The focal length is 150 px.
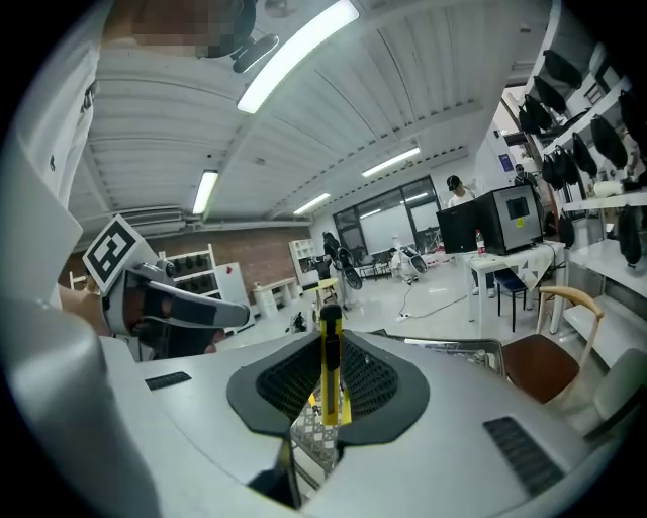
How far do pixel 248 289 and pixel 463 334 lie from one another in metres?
4.380

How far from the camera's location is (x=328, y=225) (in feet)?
18.025

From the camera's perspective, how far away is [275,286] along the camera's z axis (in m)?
3.858

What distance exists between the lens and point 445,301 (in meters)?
1.806

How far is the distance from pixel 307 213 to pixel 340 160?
282.0 centimetres

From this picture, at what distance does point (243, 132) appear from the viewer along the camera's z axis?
1.343 metres

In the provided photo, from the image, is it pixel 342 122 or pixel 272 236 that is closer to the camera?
pixel 342 122

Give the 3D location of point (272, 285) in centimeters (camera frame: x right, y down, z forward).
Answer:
(-154.2, 79.6, 389.6)

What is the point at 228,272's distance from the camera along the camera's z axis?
2.955 metres

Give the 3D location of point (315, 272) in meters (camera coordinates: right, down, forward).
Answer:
(-0.484, 0.574, 5.259)

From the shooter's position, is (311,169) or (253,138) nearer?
(253,138)

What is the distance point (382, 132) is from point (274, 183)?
235.3cm

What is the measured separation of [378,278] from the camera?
4.506m

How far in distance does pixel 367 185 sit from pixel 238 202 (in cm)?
378.8

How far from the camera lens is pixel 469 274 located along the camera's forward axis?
1.181 metres

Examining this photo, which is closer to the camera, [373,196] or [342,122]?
[342,122]

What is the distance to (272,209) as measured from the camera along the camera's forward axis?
4.289 metres
